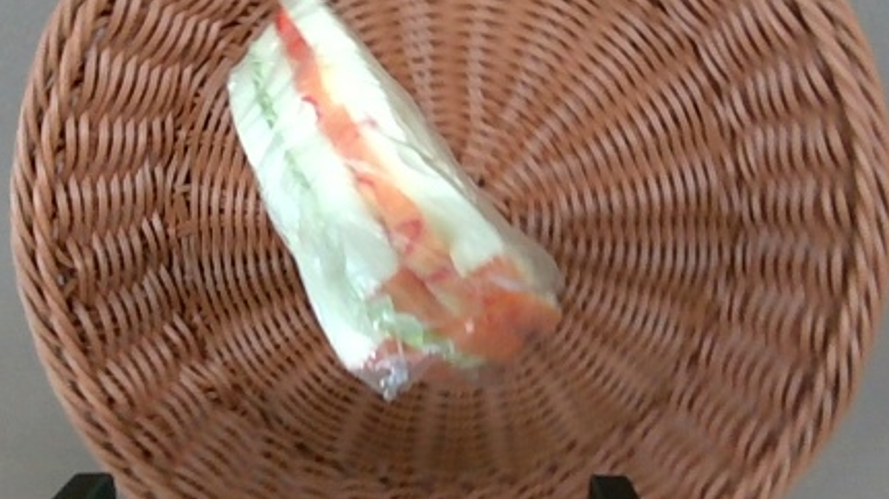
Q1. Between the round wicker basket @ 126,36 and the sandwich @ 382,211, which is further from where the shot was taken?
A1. The round wicker basket

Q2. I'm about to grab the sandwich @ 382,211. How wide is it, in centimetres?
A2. 5.3 centimetres

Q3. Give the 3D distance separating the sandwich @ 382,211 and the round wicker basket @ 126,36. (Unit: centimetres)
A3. 12.7 centimetres

